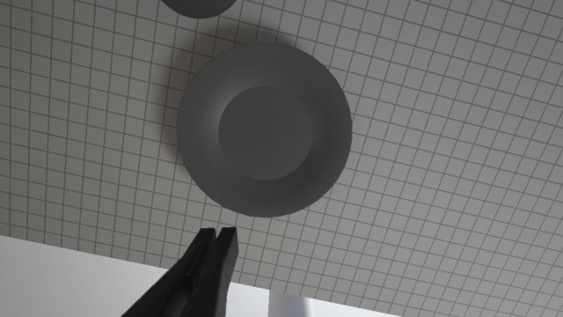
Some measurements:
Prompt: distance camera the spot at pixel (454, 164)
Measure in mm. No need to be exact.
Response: About 252 millimetres.

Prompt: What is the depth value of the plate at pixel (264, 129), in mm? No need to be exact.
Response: About 238 millimetres from the camera.

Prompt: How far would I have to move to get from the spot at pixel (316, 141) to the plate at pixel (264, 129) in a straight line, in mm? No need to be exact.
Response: Roughly 54 millimetres in a straight line.

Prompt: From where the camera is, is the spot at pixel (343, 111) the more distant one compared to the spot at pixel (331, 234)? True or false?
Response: false

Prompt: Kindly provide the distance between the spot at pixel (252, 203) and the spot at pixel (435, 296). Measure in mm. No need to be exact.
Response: ~250 millimetres

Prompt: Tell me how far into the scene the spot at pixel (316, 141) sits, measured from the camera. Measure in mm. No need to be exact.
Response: It's roughly 239 millimetres from the lens.

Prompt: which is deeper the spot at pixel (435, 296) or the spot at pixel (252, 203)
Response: The spot at pixel (435, 296), by depth.

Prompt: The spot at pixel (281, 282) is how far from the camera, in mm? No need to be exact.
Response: Around 281 millimetres.

